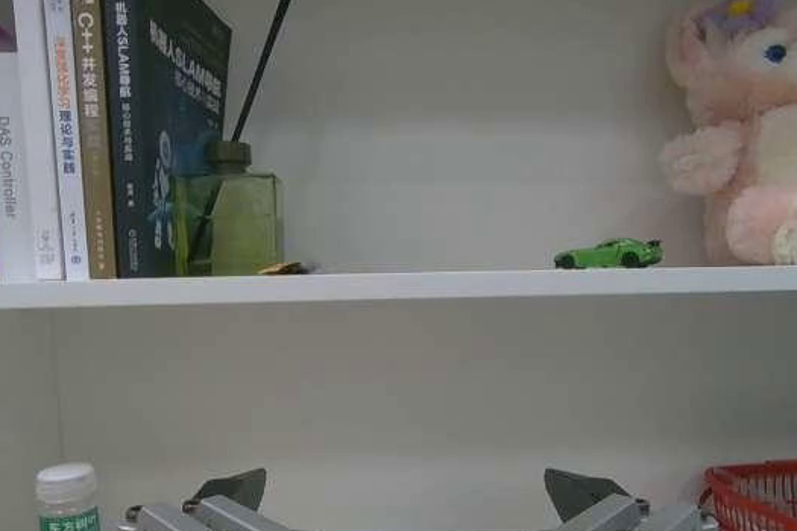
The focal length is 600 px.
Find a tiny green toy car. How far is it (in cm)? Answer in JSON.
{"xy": [614, 252], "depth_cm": 46.7}
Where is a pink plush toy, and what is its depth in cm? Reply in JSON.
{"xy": [765, 73], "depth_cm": 55.1}
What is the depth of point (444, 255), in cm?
65.8
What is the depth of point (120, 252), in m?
0.454
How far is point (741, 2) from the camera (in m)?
0.579
